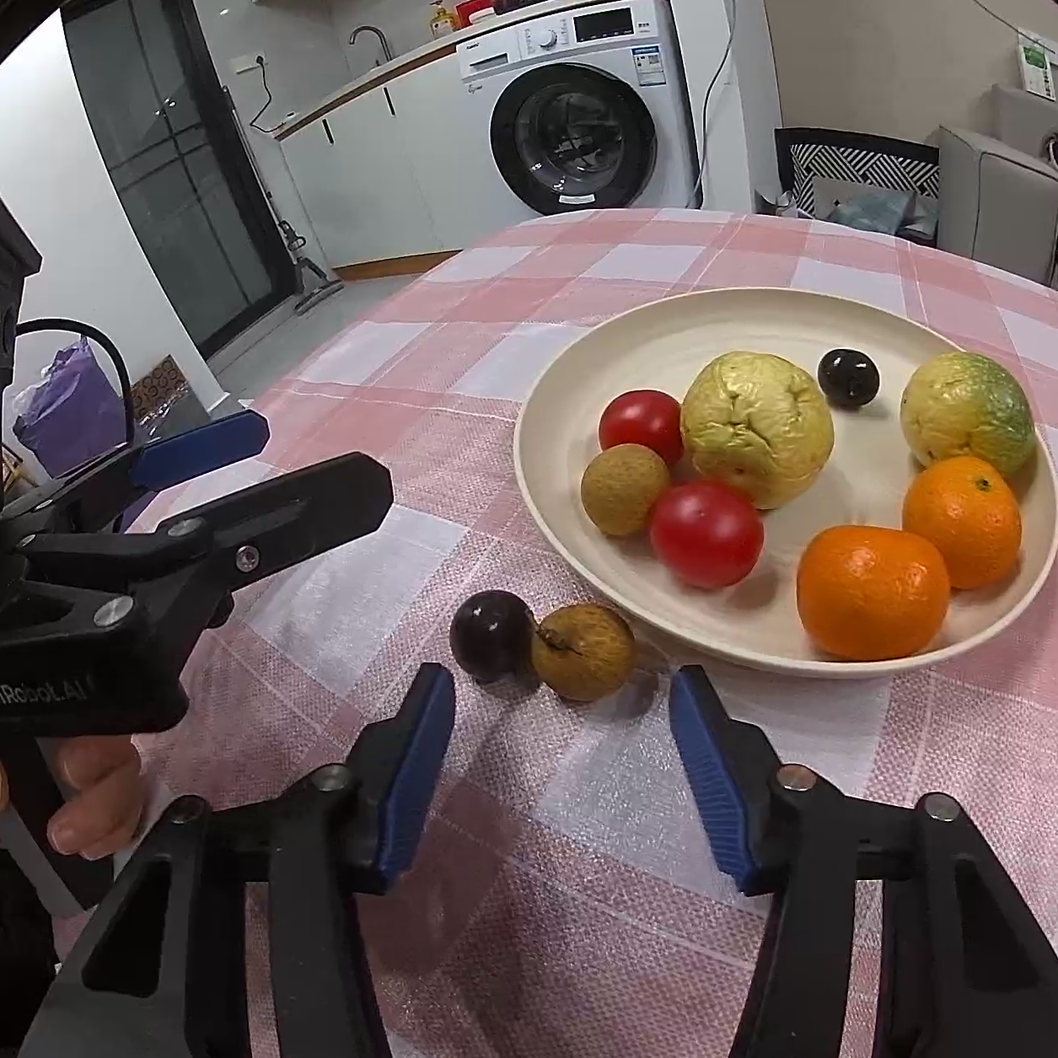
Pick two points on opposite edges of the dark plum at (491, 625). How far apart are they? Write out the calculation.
Actual size ≈ 2.5 cm
Opposite edges: (491, 590), (491, 680)
Size in pixels = 680 - 590 = 90 px
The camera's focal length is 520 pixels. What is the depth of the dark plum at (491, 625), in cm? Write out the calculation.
Distance = focal length · actual size / size in pixels = 520 · 2.5 / 90 = 14.4 cm
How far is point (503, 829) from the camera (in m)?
0.12
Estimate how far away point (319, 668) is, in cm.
16.2
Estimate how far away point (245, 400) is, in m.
1.44
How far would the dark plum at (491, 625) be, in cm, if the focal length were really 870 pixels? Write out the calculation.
Distance = focal length · actual size / size in pixels = 870 · 2.5 / 90 = 24.2 cm
